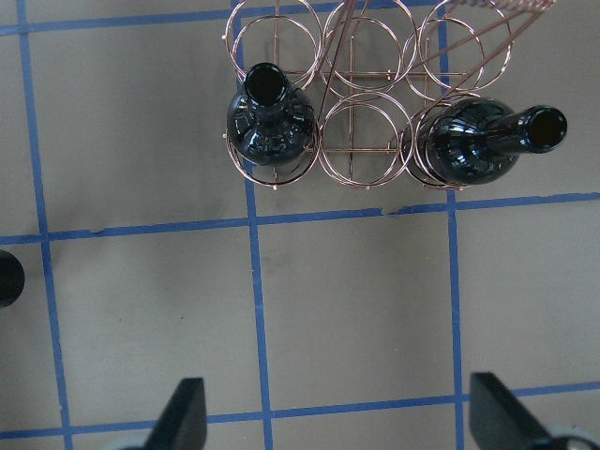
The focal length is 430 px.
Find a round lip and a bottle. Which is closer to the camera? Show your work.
Round lip: pixel (263, 66), depth: about 25.2 cm
Bottle: pixel (272, 121), depth: about 30.0 cm
Depths: 25.2 < 30.0
Closer: round lip
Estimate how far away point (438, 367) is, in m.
0.535
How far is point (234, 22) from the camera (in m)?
0.498
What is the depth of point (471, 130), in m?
0.339
